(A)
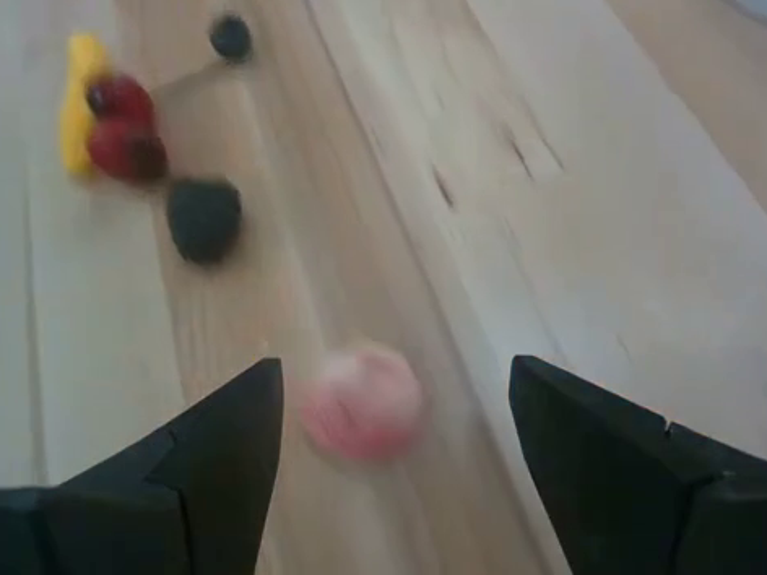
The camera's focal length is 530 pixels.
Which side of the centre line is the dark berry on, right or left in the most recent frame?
Left
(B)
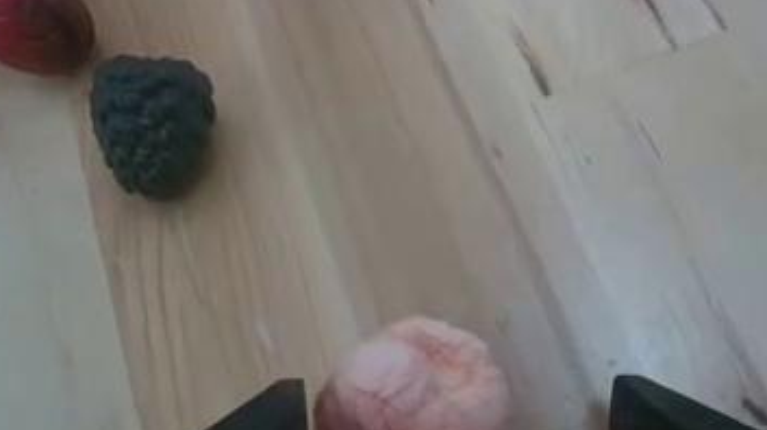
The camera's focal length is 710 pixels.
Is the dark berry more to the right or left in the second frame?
Left
